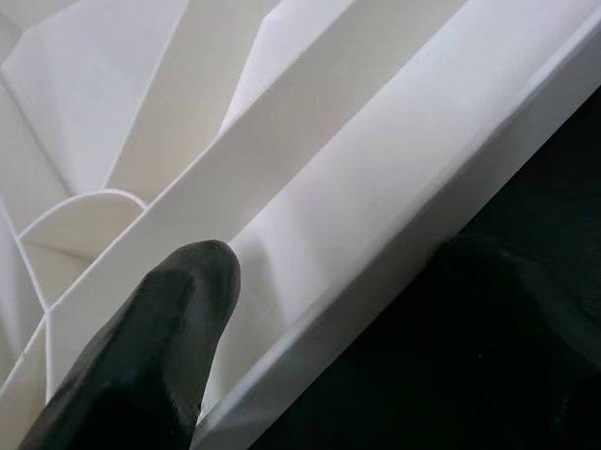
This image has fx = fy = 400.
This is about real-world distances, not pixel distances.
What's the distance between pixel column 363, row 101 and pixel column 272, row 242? 59mm
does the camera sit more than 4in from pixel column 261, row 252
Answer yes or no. Yes
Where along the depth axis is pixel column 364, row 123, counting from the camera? 139mm
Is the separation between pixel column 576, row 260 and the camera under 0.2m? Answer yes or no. Yes
